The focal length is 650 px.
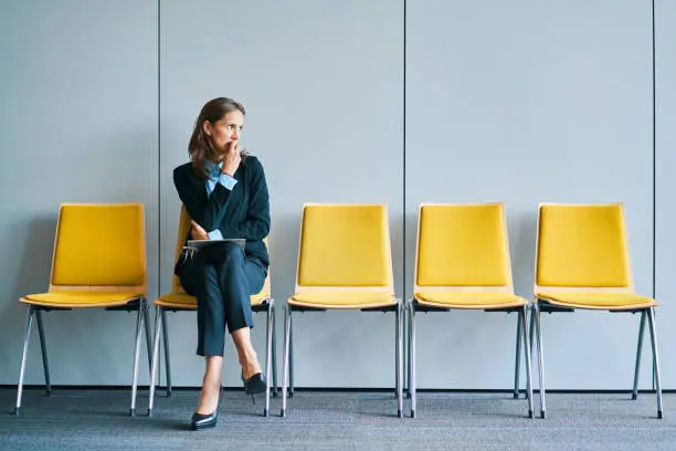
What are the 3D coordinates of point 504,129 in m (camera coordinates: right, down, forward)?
(0.91, -0.52, 3.54)

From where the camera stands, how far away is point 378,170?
356 cm

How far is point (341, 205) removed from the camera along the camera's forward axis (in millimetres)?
3436

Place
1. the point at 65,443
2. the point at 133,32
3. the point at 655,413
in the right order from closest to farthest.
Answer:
1. the point at 65,443
2. the point at 655,413
3. the point at 133,32

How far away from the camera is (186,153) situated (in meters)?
3.61

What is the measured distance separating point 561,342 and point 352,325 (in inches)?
44.8

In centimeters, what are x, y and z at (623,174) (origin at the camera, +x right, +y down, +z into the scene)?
(155, -28, 352)

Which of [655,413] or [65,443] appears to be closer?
[65,443]

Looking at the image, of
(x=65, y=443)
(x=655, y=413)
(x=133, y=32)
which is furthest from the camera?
(x=133, y=32)

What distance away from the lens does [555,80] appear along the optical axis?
3.53 m

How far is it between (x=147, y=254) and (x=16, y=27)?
148 centimetres

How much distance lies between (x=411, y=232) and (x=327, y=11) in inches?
51.2

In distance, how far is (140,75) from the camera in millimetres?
3615

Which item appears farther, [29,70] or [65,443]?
[29,70]

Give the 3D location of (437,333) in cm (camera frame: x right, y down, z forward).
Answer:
(55, 59, 357)

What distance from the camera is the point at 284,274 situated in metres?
3.59

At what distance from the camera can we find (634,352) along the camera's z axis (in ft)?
11.5

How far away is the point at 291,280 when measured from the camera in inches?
141

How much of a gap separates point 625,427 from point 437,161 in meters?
1.59

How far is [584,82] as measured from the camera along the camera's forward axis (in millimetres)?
3527

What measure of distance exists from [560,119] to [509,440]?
178cm

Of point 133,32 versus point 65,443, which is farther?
point 133,32

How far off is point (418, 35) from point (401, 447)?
2169 millimetres
